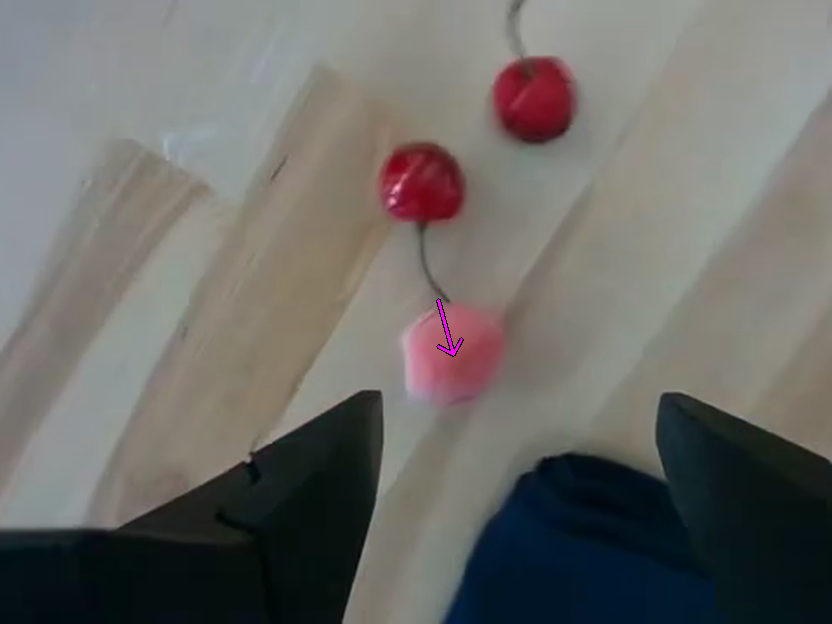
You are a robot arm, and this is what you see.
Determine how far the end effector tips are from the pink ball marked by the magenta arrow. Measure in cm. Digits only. 8.8
